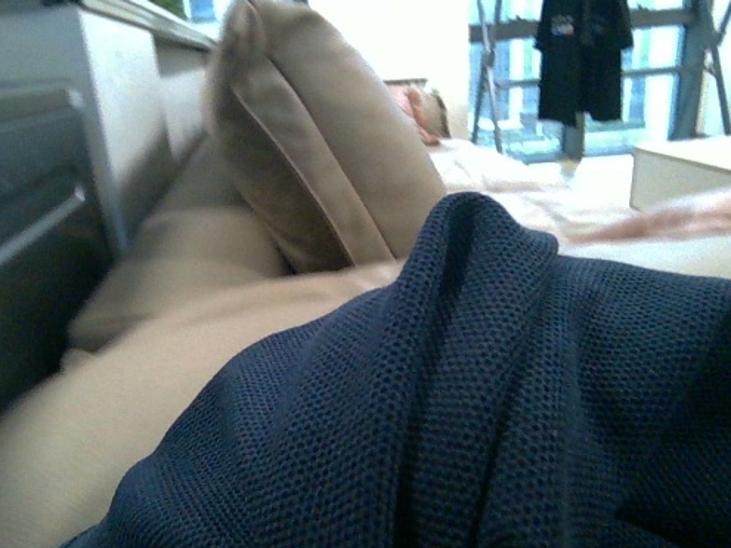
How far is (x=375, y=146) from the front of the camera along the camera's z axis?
50.8cm

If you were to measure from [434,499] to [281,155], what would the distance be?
17.34 inches

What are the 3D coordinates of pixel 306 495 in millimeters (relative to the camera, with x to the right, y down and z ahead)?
(-6, 24, 62)

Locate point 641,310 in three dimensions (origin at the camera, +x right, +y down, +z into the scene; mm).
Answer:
(36, 5, 80)

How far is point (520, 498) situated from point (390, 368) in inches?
0.73

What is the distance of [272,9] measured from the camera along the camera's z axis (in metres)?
0.468

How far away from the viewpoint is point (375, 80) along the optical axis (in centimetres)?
52.9

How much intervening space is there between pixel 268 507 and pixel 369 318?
0.025m

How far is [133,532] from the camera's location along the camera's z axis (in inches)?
3.12

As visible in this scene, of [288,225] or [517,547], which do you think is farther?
[288,225]

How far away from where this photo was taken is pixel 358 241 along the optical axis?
494mm

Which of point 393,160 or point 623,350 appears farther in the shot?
point 393,160

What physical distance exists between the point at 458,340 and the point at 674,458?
42 millimetres

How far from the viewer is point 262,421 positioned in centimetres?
7.5

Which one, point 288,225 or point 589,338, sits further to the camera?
point 288,225

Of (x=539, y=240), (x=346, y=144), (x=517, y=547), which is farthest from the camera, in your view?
(x=346, y=144)

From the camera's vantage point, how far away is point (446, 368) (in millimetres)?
67

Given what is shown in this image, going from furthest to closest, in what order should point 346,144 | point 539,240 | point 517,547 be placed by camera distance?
point 346,144 → point 539,240 → point 517,547

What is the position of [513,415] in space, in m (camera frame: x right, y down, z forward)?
(0.016, 0.015, 0.065)

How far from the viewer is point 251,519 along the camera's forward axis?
0.208 ft

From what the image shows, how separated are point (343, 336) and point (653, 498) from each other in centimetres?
5.2

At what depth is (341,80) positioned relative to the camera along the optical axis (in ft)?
1.631

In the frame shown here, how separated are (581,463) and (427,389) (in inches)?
0.75
